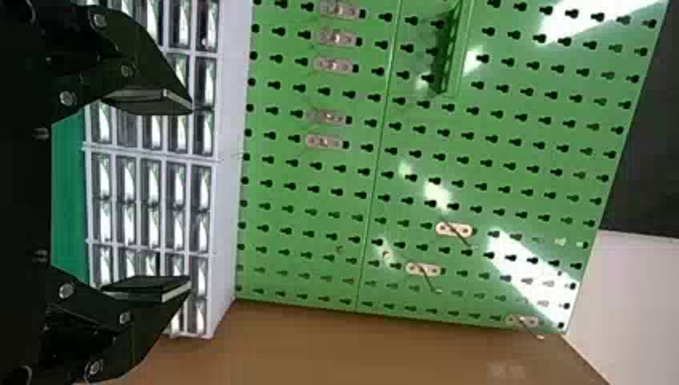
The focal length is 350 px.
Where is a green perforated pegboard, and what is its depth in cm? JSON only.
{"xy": [482, 98], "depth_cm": 66.9}
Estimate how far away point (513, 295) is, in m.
0.771
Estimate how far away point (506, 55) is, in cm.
64.9
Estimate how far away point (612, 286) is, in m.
1.129
